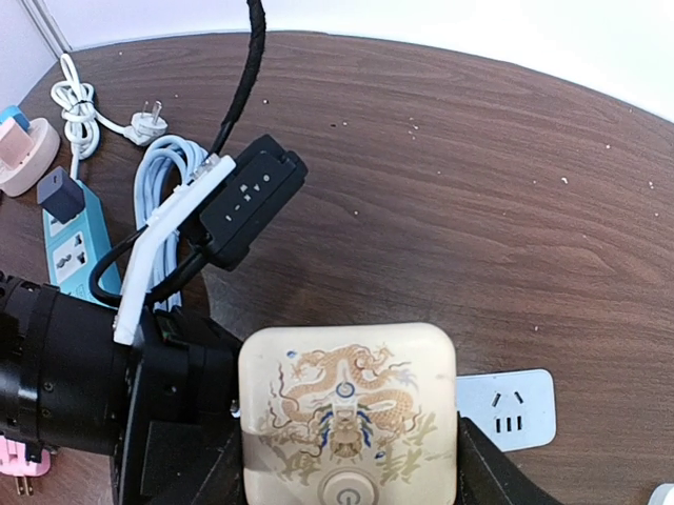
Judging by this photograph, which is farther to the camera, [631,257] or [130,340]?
[631,257]

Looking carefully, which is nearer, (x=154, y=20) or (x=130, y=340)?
(x=130, y=340)

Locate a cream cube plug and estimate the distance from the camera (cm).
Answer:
(347,410), 8.1 cm

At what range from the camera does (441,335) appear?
0.088m

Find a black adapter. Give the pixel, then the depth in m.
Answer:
[251, 196], 0.124 m

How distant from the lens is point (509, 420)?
16.1 cm

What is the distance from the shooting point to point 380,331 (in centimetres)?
8.8

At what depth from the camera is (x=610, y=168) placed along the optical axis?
265 millimetres

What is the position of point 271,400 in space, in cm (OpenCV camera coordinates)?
(-1.8, 3.7, 8.3)

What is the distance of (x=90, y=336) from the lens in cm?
9.3

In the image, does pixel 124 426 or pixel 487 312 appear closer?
pixel 124 426

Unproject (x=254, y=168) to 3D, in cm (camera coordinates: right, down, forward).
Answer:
(-3.2, -2.9, 12.5)

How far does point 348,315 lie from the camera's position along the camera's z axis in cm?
22.2

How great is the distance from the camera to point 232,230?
0.395ft

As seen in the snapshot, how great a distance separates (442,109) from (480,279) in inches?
6.47

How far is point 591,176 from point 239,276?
1.005ft

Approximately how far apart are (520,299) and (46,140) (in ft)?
1.609

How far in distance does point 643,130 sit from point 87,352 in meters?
0.497

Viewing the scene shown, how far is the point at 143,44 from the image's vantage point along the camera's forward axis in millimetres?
406
